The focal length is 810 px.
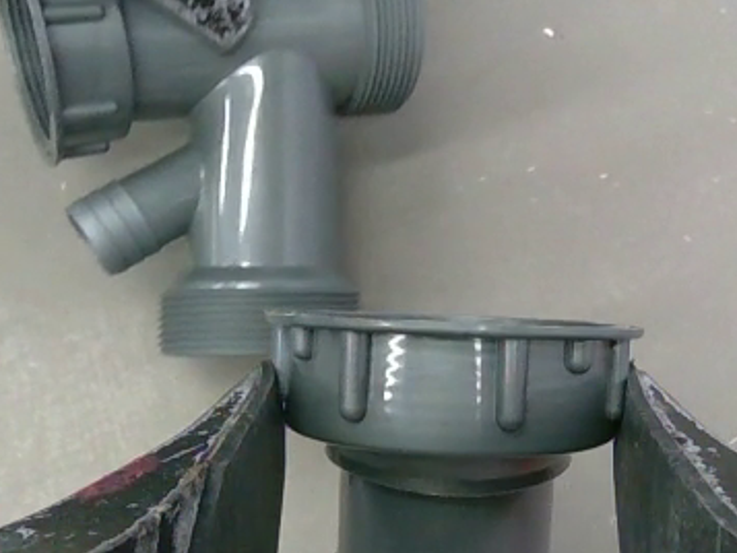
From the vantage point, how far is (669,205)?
294 mm

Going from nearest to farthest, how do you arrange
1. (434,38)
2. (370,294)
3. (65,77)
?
(65,77), (370,294), (434,38)

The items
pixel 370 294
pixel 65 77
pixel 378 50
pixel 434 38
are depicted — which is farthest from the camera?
pixel 434 38

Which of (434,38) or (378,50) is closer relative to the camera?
(378,50)

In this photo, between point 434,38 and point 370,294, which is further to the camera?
point 434,38

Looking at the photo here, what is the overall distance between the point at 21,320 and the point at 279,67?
0.119m

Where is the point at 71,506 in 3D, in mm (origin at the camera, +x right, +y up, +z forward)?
(-31, -24, 90)

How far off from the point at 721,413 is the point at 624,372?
0.534 ft

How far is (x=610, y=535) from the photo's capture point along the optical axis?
25.8cm

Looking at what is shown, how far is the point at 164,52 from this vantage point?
0.701 ft

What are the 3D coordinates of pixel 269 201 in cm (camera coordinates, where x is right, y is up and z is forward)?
(-2.6, 2.0, 22.3)

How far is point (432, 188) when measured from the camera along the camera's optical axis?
0.954 feet

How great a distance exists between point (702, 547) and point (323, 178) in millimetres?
165

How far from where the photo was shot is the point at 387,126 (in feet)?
0.974

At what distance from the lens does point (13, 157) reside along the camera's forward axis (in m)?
0.287

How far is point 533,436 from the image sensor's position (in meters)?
0.122

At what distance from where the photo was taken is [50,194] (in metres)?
0.283

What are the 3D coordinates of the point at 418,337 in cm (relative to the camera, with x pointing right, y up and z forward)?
(0.8, -0.9, 12.3)

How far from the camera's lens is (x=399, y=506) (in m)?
0.131

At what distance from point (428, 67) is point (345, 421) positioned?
0.207m

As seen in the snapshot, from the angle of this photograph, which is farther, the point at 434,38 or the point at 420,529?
the point at 434,38

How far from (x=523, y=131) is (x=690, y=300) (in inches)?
3.48

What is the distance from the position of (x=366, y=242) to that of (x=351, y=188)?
0.021 meters
